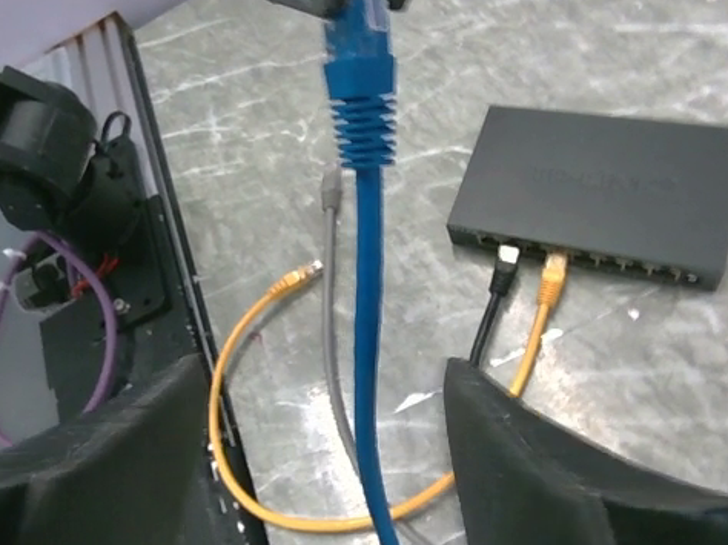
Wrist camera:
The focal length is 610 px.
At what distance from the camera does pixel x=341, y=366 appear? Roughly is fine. 0.40 m.
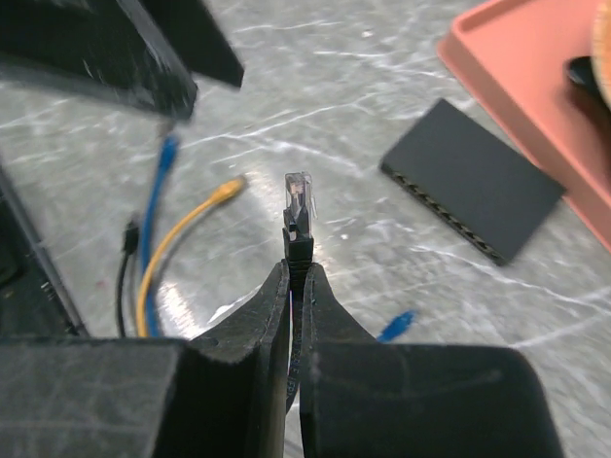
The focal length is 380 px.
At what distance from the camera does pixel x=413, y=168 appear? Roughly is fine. 0.38 m.
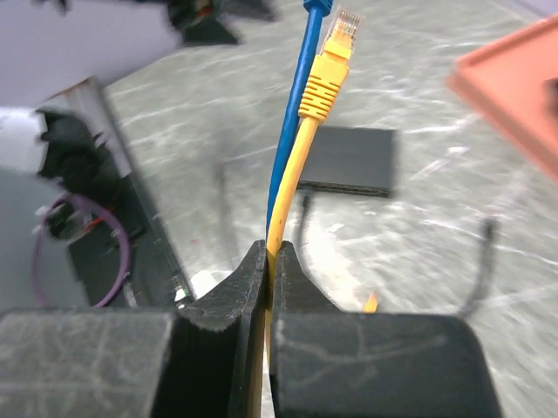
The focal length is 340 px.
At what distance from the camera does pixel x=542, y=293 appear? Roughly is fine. 0.39 m.
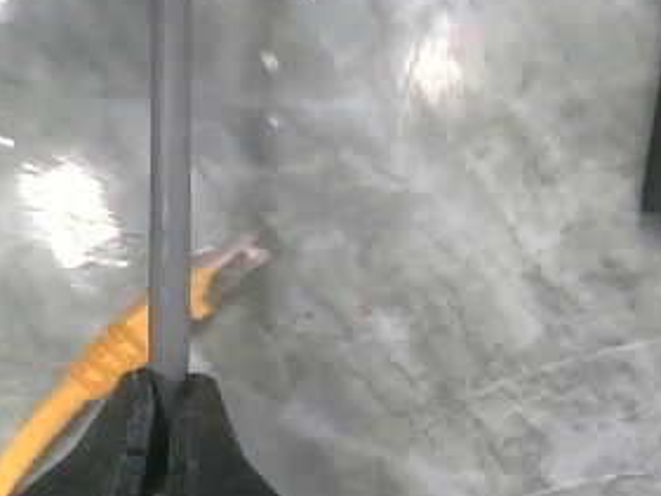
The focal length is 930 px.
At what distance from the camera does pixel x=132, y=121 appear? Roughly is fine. 0.18 m.
